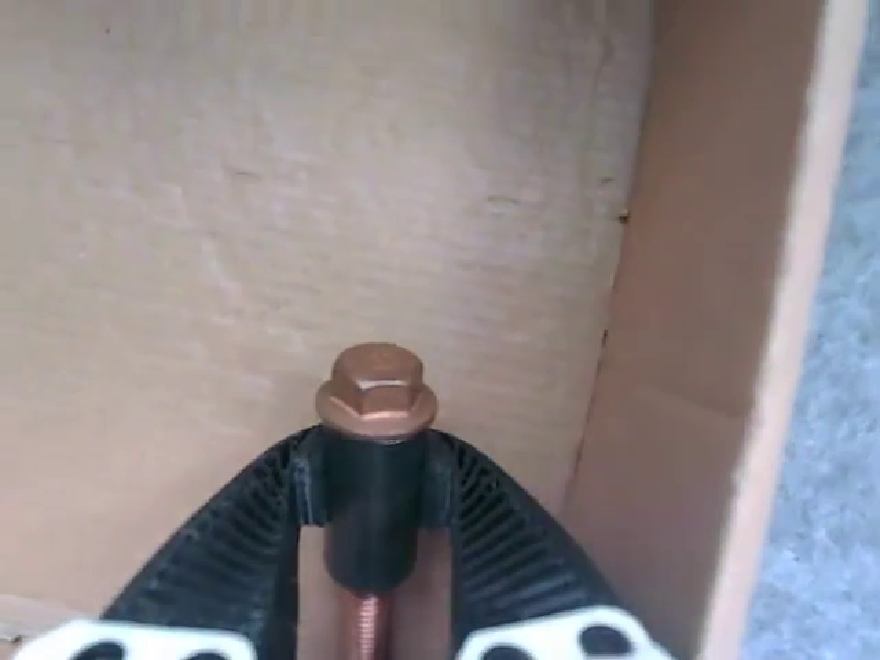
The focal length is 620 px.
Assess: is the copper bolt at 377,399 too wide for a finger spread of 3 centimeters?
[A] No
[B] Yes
A
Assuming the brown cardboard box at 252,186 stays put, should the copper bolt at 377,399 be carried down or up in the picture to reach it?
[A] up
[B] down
A
